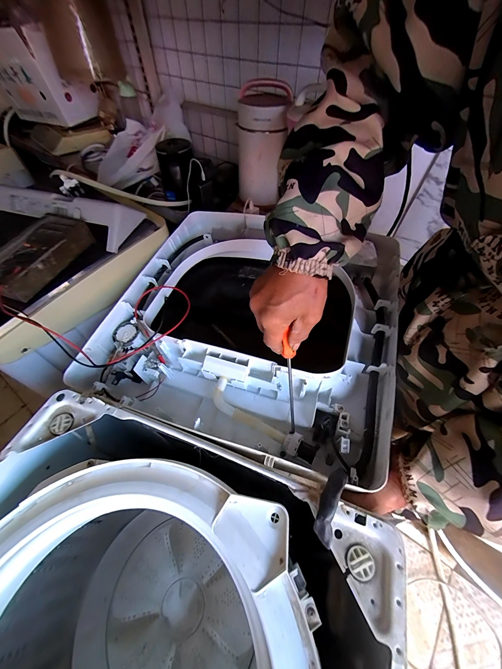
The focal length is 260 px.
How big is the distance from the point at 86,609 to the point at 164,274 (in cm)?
88.0

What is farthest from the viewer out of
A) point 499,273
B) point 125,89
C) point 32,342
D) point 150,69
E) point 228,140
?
point 125,89

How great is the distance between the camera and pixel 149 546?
2.368 feet

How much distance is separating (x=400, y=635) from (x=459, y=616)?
1056 mm

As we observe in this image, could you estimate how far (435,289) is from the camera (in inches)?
13.73

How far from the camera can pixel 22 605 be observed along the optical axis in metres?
0.455

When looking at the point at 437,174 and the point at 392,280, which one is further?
the point at 437,174

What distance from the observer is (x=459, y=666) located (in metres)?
0.808

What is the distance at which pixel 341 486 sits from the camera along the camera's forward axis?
32.2 centimetres

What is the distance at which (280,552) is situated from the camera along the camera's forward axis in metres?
0.339

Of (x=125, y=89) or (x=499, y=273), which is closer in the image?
(x=499, y=273)

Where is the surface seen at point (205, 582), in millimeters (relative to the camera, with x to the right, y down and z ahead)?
(-119, 644, 661)

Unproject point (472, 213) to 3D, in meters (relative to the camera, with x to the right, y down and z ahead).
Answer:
(0.189, -0.103, 0.218)

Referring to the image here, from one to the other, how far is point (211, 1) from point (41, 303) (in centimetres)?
107.6

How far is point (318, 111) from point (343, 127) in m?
0.031

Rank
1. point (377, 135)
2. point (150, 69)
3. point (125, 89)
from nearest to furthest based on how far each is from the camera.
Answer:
point (377, 135)
point (150, 69)
point (125, 89)

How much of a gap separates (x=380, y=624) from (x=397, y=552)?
0.069 metres

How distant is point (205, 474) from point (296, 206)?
1.269ft

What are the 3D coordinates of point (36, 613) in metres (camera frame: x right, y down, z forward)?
(-0.402, 0.522, 0.477)

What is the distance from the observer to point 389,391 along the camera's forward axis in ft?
1.358

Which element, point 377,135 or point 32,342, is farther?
point 32,342

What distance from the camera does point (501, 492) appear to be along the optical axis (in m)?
0.266

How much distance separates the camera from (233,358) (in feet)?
1.546
